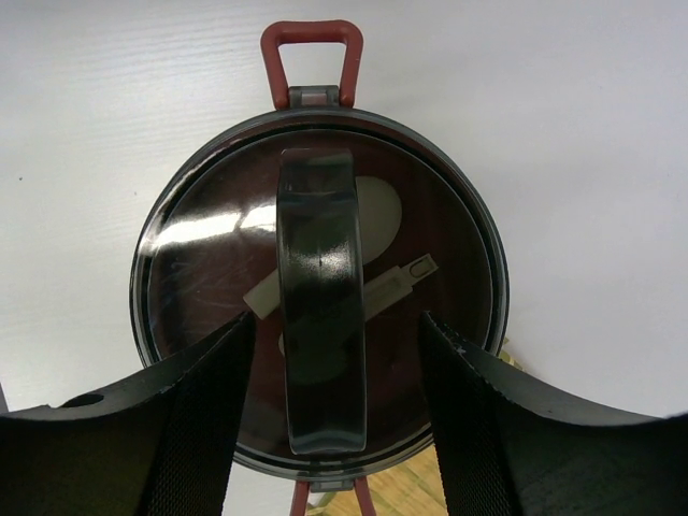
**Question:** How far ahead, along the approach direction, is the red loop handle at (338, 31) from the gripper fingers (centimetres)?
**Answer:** 8.6

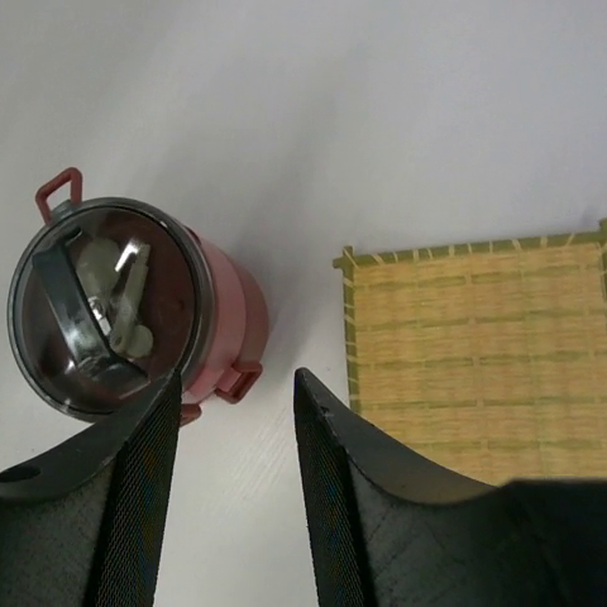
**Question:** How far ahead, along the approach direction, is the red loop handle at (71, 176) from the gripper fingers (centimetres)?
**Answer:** 21.0

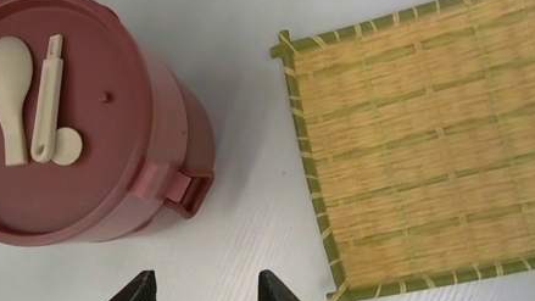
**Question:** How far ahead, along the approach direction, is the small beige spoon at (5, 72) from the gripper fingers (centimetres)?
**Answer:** 15.4

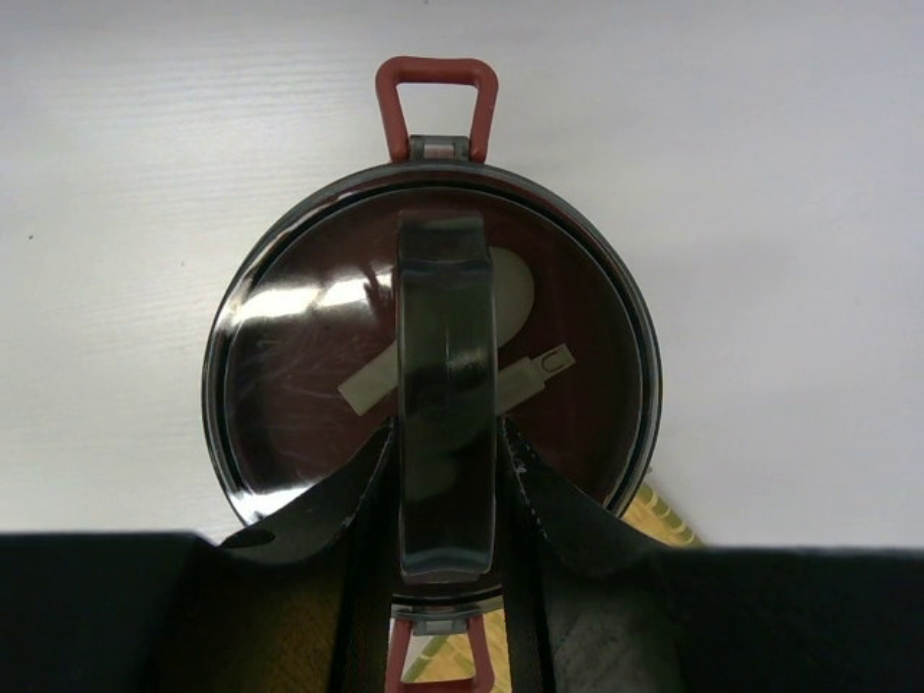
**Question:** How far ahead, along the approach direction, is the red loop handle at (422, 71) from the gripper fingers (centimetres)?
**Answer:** 10.2

